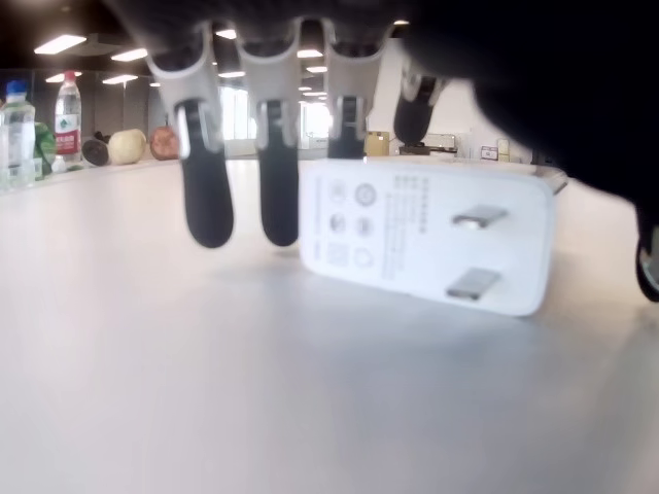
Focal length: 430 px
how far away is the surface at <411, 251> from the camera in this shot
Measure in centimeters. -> 10.1
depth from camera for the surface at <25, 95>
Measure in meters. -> 0.389
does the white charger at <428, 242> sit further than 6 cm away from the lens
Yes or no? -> Yes
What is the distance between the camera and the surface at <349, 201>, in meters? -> 0.108
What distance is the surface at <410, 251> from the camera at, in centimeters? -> 10.2
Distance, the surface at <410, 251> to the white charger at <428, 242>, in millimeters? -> 5
